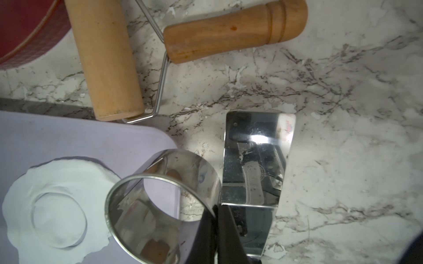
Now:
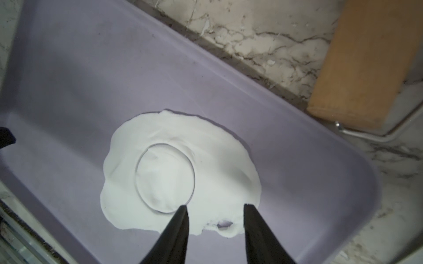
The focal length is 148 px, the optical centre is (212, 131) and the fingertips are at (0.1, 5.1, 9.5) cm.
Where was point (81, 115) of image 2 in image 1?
out of view
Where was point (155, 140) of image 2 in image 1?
[33, 195]
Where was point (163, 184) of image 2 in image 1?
[60, 224]
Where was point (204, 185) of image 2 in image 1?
[89, 206]
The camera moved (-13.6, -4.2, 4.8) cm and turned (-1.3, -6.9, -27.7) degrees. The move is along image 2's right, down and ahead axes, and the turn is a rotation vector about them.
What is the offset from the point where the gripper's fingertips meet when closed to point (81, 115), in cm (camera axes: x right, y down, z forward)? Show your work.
Match in image 1: out of view, so can't triangulate
Depth by eye ≈ 17.2 cm
Right of the camera ≈ -15.3 cm
Down from the camera ≈ -1.7 cm
From the fingertips = (right, down, depth) - fingertips = (-15.3, -1.7, 17.2) - (0.1, 5.1, 9.5) = (-15.4, -6.8, 7.7) cm
Between the fingers? no
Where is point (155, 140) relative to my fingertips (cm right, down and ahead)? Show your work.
Match in image 1: (33, 195)
Lens distortion: small
Without the rotation = (33, 195) rotated by (1.3, 6.9, 27.7) degrees = (65, 109)
Disparity in x = 65 - 155 = -90 px
Pixels from centre = 65 - 212 = -147 px
Depth = (focal length × move right - pixels from centre × move ahead) / disparity = (148 × (-13.6) - (-147) × 4.8) / (-90) = (-2012.8 - (-705.6)) / (-90) = -1307.2 / (-90) = 14.5 cm
Right of the camera = (x - centre x) × depth / focal length = (155 - 212) × 14.5 / 148 = -5.6 cm
Down from the camera = (y - centre y) × depth / focal length = (140 - 131) × 14.5 / 148 = 0.9 cm
From the fingertips = (right, down, depth) - fingertips = (-5.6, 0.9, 14.5) - (0.1, 5.1, 9.5) = (-5.7, -4.2, 5.0) cm
Between the fingers? no
